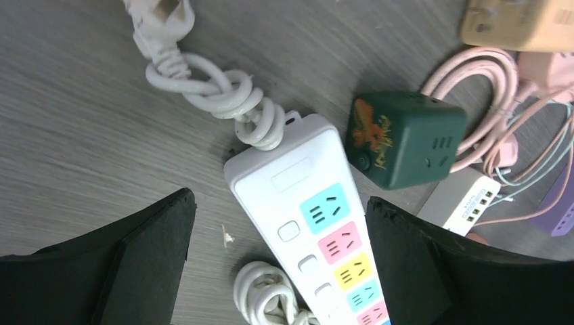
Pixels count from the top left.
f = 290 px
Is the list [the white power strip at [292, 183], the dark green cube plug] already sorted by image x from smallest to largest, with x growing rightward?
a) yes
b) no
a) yes
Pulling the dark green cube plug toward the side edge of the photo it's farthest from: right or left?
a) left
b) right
a) left
